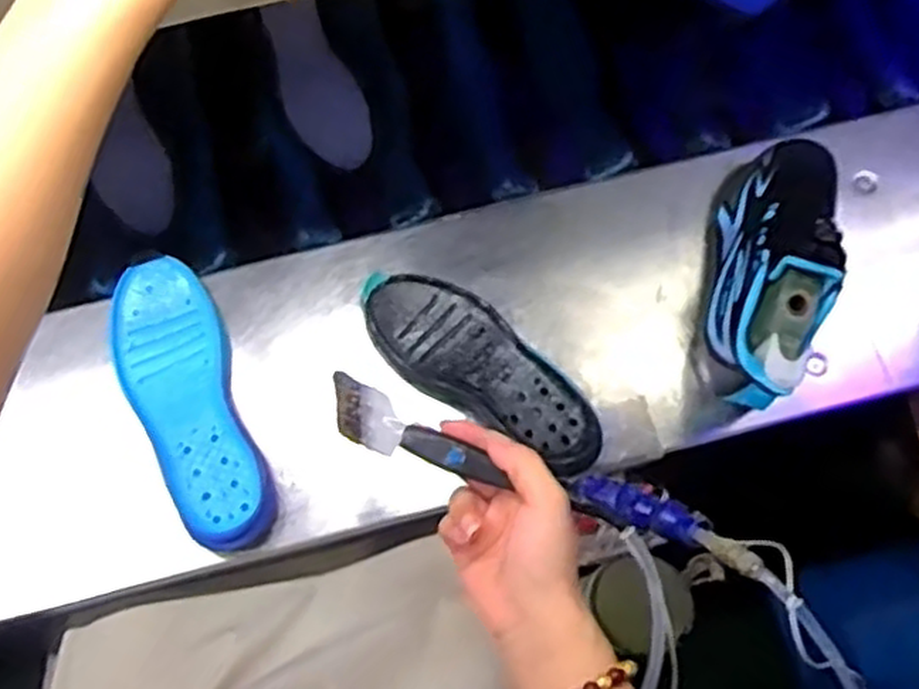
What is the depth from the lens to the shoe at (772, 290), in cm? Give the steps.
Edge pixels: (785, 140), (762, 408)
Actual span across the view: about 20.8 cm
Span in pixels = sqrt((785 - 762)^2 + (408 - 140)^2) = 269 px
Focal length: about 840 px
Distance from the camera = focal length * actual span / span in pixels = 840 * 20.8 / 269 = 65.0 cm
